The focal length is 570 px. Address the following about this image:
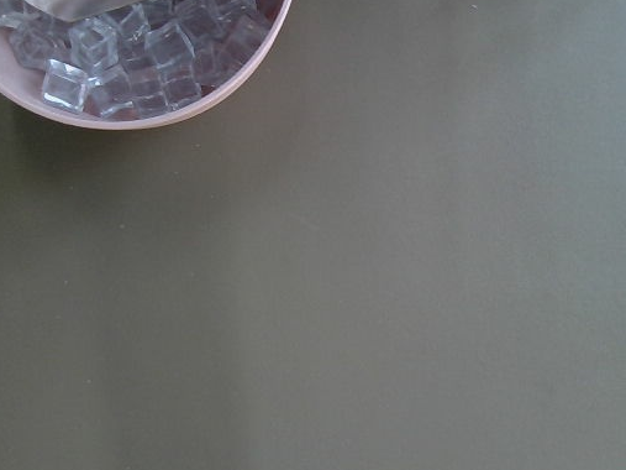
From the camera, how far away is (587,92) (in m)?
0.398

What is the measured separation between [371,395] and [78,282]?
0.216 metres

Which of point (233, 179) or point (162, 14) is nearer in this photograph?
point (162, 14)

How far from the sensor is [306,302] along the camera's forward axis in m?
0.394

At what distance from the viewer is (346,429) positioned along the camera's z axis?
393 millimetres

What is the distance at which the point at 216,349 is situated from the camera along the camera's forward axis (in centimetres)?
39.2

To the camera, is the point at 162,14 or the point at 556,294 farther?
the point at 556,294

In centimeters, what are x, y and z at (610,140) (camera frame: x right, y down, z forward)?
(20.6, -6.5, 39.8)

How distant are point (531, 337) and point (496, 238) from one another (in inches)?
2.82

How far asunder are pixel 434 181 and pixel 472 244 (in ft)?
0.166

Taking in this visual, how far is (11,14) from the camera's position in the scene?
331mm

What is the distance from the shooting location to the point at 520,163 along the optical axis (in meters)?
0.397

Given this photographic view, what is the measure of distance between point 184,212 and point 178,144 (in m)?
0.047

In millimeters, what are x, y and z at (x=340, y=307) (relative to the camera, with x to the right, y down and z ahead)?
(19, 50, 394)

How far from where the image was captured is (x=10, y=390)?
39.0cm

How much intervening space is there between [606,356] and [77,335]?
0.364 metres

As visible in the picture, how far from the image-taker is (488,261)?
1.298ft

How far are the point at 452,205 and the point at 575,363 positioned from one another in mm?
137

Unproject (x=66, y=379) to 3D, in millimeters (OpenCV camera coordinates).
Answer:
(-170, 99, 391)

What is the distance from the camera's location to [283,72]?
0.396 meters
